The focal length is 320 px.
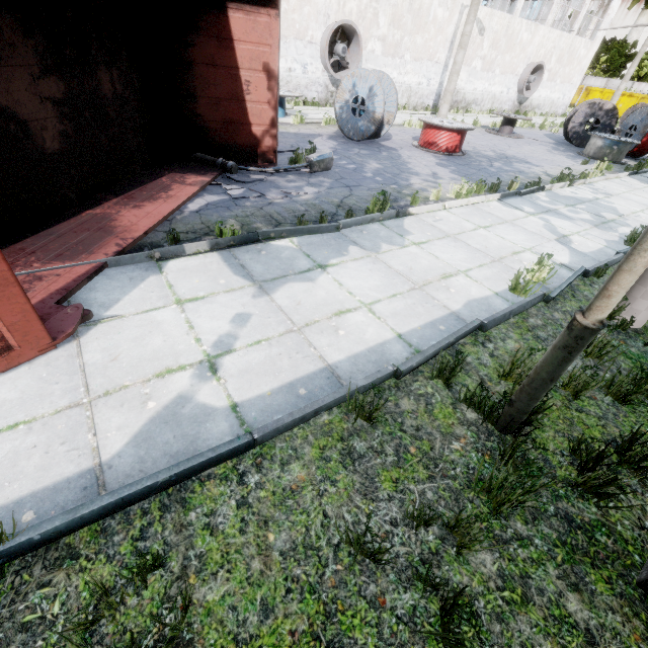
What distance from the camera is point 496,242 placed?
6184mm

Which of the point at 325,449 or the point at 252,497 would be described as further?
the point at 325,449

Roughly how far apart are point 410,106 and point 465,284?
2056 centimetres

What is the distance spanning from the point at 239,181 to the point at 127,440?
230 inches

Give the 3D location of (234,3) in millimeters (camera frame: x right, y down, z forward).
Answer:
(-1669, -5969, 6035)

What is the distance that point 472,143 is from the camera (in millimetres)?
14352

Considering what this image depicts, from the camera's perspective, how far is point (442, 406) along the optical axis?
10.0 feet

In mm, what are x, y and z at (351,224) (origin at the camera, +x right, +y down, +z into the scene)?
(508, -1818, 5906)

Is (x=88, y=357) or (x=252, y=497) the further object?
(x=88, y=357)

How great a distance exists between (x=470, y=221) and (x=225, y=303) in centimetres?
560

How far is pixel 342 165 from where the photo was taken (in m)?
9.09

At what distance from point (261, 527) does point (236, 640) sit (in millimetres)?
538

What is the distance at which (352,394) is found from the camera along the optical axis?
2934 millimetres

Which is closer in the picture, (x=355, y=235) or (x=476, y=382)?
(x=476, y=382)

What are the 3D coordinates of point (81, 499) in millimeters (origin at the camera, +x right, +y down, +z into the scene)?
(-1593, 1154, 2129)

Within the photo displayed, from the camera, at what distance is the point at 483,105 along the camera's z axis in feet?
78.4

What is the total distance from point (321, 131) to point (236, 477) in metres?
13.3

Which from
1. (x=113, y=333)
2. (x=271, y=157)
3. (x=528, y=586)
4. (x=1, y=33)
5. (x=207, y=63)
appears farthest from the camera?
(x=271, y=157)

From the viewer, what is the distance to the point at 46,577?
1.82 meters

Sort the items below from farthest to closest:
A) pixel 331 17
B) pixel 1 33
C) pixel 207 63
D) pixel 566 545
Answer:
pixel 331 17 > pixel 207 63 > pixel 1 33 > pixel 566 545

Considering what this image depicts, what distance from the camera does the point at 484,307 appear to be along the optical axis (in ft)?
14.5

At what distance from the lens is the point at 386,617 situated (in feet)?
6.09

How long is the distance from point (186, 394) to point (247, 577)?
4.84ft
